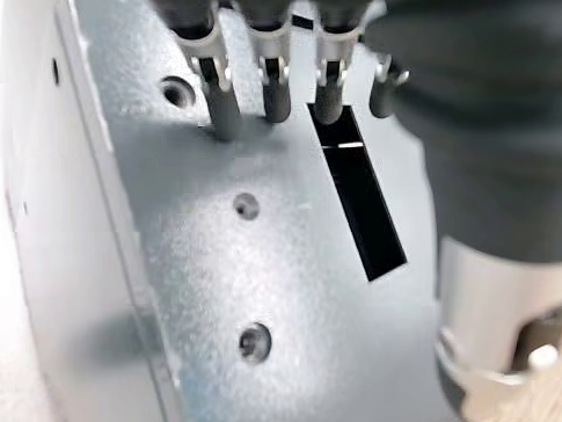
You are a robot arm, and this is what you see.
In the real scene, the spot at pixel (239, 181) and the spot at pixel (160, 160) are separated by 31 mm, point to point.
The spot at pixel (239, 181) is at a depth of 155 mm.
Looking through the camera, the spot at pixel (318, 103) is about 160 mm away.
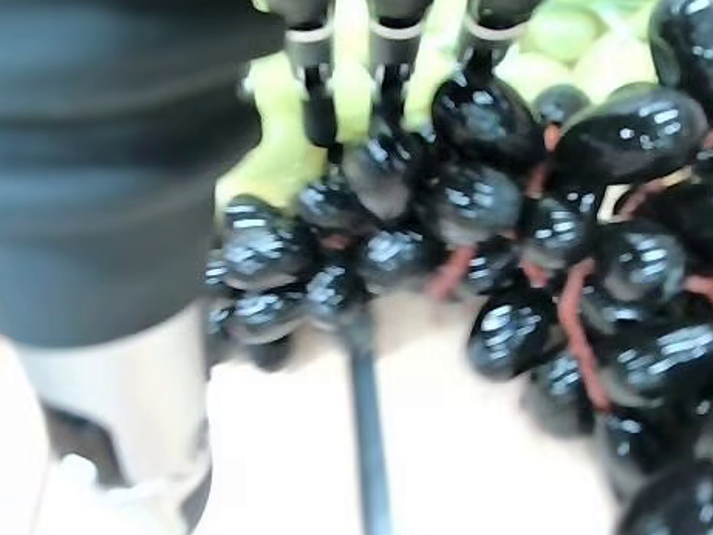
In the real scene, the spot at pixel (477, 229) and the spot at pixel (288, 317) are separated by 65 mm, point to point.
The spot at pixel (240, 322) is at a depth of 157 mm.
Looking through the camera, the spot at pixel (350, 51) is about 174 mm away.
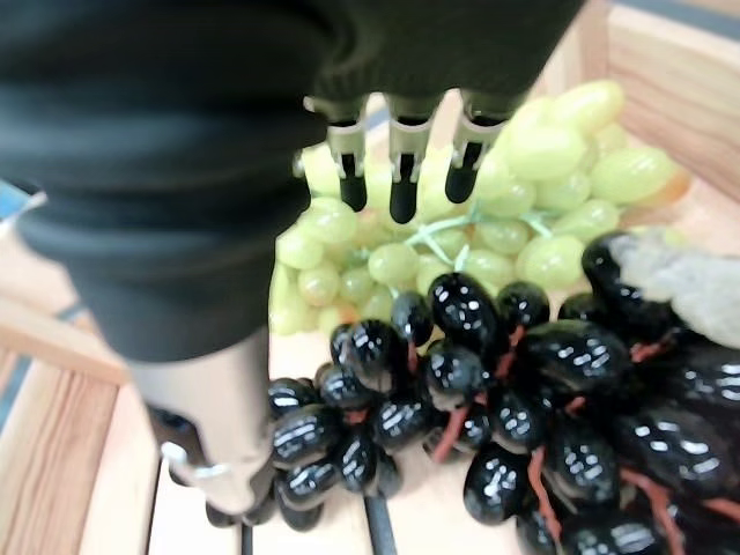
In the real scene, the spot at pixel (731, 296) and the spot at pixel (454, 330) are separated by 70 mm, point to point.
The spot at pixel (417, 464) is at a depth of 167 mm.
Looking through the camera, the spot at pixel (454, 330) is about 127 mm away.
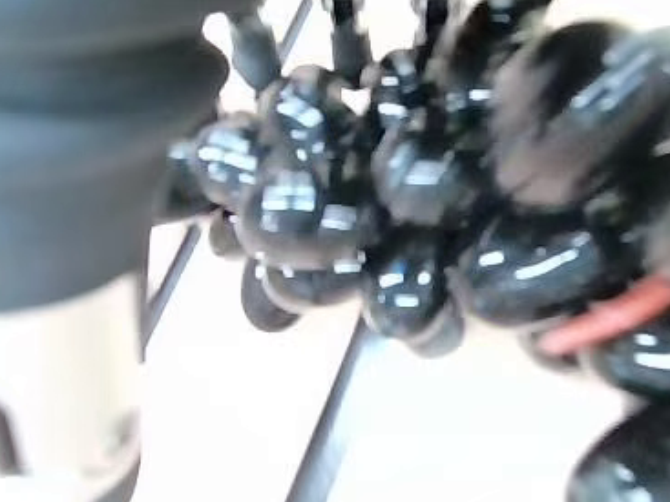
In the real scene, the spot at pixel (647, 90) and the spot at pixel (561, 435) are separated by 82 mm, point to point.
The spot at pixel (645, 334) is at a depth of 79 mm.
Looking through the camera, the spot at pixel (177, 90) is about 50 mm away.
